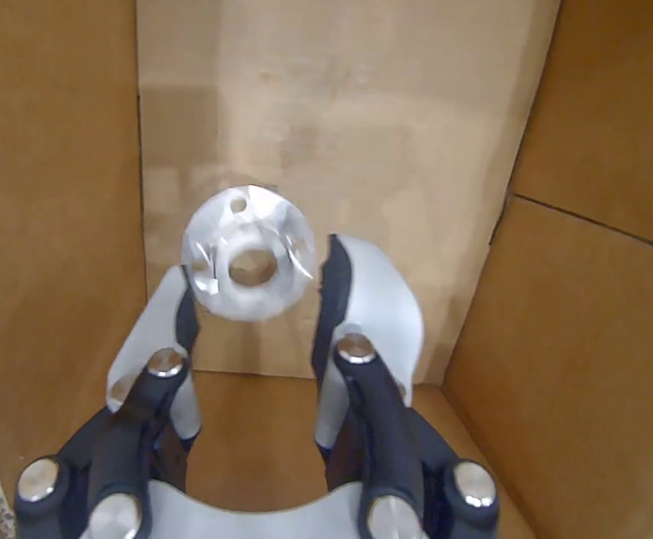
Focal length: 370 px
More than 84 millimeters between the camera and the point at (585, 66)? yes
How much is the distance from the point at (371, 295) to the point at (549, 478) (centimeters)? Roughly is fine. 15
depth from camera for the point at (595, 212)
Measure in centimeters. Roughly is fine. 17
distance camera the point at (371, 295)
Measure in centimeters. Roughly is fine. 11
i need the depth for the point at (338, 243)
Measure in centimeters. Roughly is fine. 12
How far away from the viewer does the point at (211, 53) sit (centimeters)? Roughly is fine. 17
